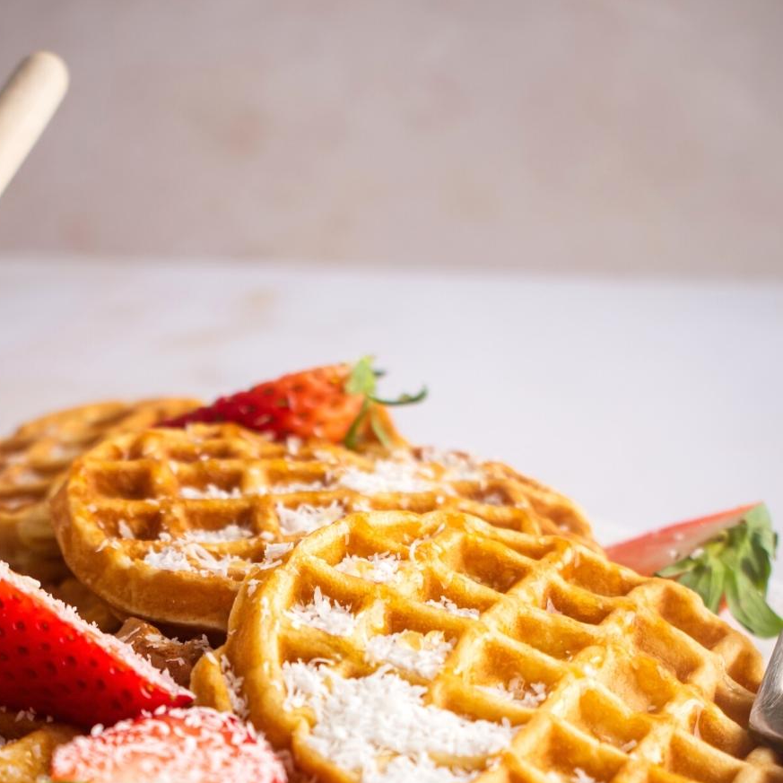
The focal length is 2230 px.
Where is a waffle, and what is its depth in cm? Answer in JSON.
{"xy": [251, 510], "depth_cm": 45.6}
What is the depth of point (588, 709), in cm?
39.9
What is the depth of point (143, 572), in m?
0.426
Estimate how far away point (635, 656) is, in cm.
41.2
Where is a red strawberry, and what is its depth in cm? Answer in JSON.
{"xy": [34, 643], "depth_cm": 38.4}
